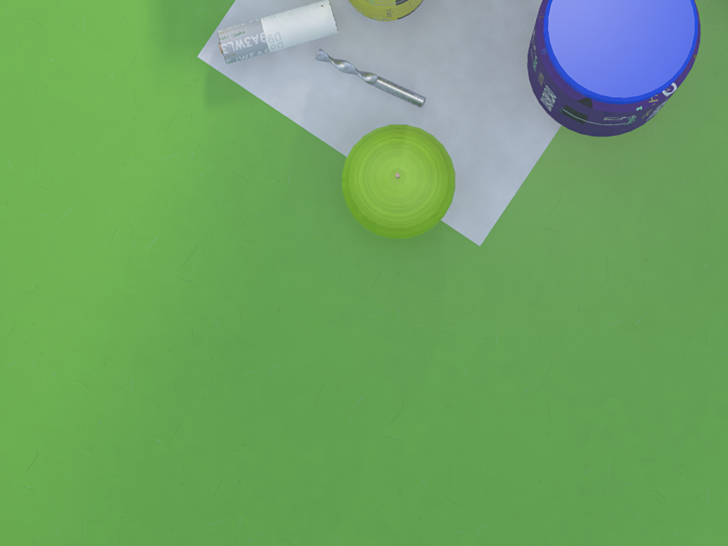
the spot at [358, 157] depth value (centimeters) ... 127
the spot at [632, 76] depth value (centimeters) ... 117
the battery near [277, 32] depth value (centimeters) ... 131
